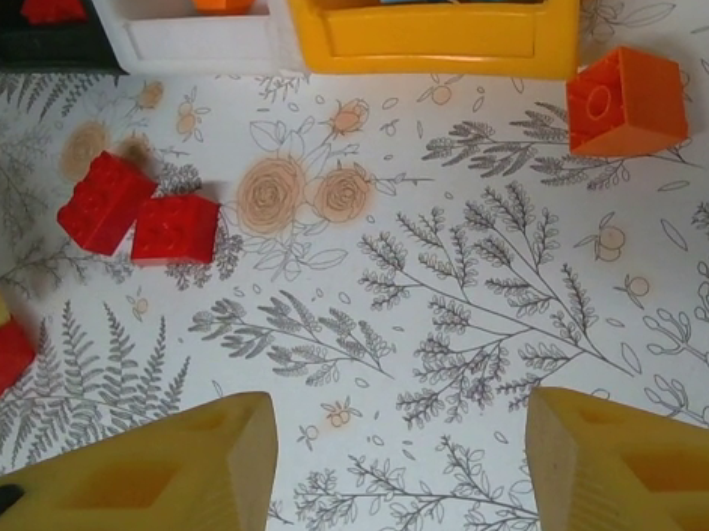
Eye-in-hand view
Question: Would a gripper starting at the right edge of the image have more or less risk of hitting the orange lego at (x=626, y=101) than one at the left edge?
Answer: more

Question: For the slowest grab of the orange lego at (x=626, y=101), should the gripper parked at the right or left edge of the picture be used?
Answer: left

